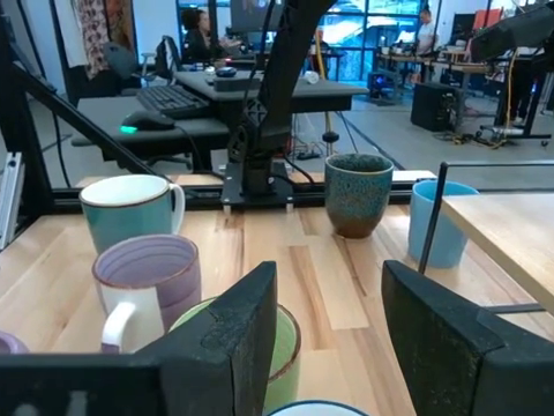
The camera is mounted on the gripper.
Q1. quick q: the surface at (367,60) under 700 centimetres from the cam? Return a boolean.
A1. True

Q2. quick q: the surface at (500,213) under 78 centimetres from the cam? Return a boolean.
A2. True

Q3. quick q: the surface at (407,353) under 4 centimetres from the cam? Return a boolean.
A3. False

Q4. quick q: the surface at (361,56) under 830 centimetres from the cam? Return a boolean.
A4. True

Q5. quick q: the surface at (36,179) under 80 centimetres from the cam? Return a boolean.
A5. True

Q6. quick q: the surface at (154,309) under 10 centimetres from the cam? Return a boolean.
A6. False

